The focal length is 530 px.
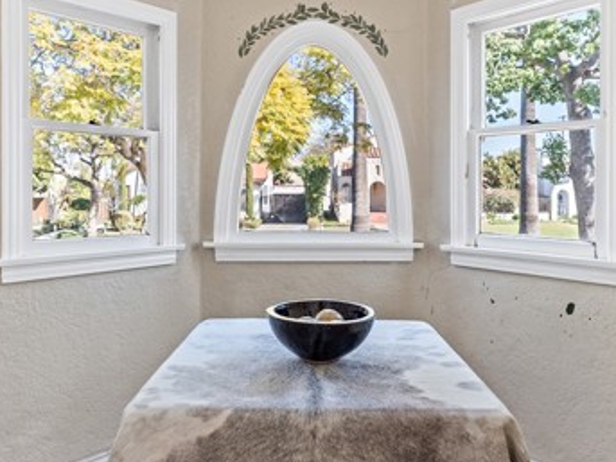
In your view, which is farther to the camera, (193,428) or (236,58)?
(236,58)

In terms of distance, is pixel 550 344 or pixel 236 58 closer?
pixel 550 344

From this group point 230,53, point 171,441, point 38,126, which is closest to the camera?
point 171,441

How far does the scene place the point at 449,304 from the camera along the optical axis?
2.62 meters

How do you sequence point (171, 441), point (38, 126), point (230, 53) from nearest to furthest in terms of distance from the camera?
point (171, 441), point (38, 126), point (230, 53)

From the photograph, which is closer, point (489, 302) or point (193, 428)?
point (193, 428)

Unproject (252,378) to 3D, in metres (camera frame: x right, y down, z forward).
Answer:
(-0.15, 0.39, 1.44)

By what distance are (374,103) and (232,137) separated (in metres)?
0.75

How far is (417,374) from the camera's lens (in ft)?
4.79

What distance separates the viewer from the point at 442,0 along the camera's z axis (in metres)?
2.56

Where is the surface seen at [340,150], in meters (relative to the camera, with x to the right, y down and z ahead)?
(0.17, -0.43, 2.81)

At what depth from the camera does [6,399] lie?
6.99 feet

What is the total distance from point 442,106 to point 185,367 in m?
1.79

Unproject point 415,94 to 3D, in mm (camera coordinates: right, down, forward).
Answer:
(554, -704, 2693)

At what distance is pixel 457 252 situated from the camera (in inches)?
101

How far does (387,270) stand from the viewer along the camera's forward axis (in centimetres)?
273

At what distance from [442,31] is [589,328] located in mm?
1514

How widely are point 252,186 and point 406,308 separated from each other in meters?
1.03

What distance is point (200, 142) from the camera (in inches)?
106

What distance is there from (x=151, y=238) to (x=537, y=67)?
198 centimetres

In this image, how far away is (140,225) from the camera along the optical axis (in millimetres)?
2617

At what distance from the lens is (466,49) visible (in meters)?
2.50

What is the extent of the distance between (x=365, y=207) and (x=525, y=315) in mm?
941
